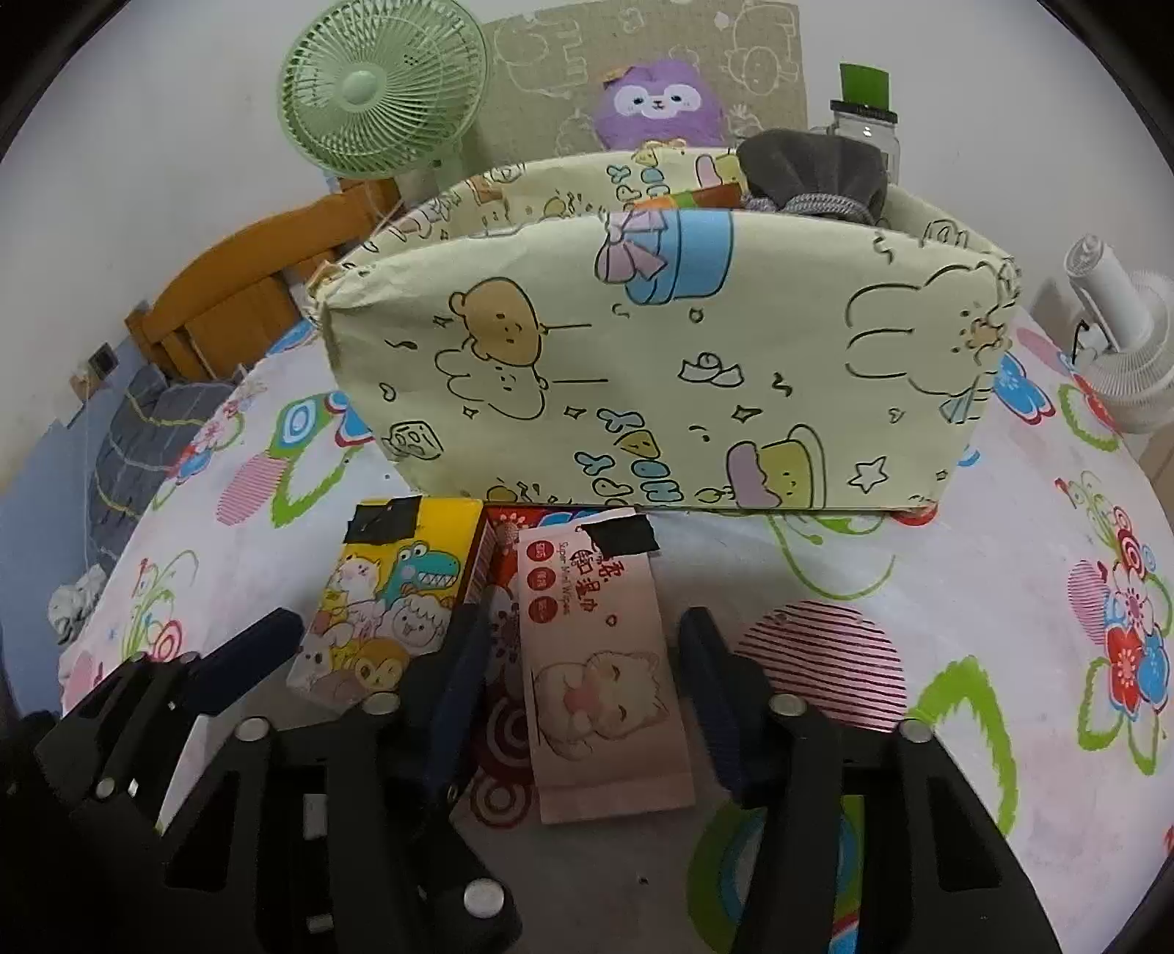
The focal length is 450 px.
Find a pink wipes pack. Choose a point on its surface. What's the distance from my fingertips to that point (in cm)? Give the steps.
Where the fingertips would meet: pixel (587, 627), depth ≈ 12.9 cm
Pink wipes pack: pixel (600, 660), depth ≈ 11.5 cm
Ahead = object depth − fingertip depth = 11.5 − 12.9 = -1.4 cm
Right of the fingertips ≈ 0.3 cm
Down from the fingertips ≈ 0.5 cm
Distance = √(ahead² + right² + down²) = √((-1.4)² + 0.3² + 0.5²) = 1.5 cm
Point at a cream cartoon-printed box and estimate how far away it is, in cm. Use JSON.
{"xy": [660, 366], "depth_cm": 10.4}
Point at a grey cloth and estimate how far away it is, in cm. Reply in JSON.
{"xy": [814, 175], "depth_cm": 11.1}
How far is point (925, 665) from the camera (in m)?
0.10
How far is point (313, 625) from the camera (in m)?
0.13
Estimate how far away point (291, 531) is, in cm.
18.5
